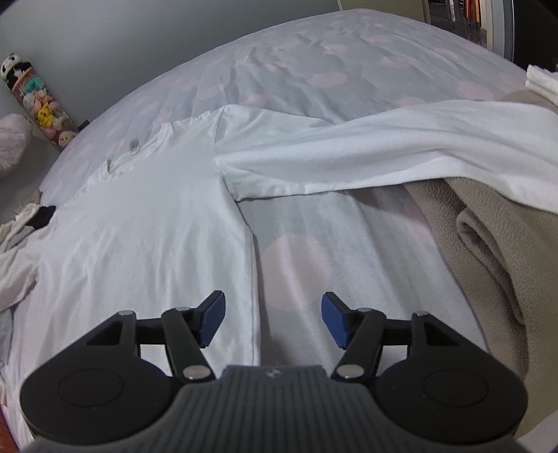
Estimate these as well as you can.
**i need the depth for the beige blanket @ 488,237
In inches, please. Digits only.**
4.7

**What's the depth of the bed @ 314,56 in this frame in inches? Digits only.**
19.0

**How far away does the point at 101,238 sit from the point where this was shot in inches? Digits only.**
13.0

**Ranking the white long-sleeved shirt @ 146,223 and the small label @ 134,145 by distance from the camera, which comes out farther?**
small label

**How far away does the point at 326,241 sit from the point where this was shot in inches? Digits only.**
8.6

